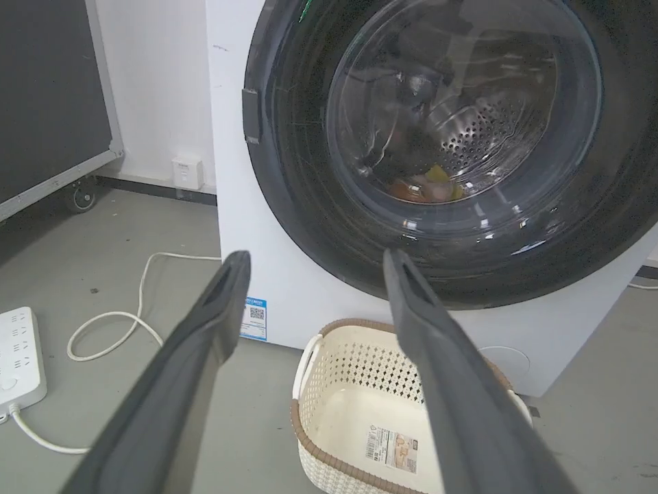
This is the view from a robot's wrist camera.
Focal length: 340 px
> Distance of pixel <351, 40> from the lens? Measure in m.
0.378
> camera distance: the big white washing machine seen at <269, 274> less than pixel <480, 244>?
No.
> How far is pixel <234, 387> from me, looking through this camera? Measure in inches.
24.5
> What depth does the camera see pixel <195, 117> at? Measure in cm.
104.0
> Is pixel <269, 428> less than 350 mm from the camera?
No.
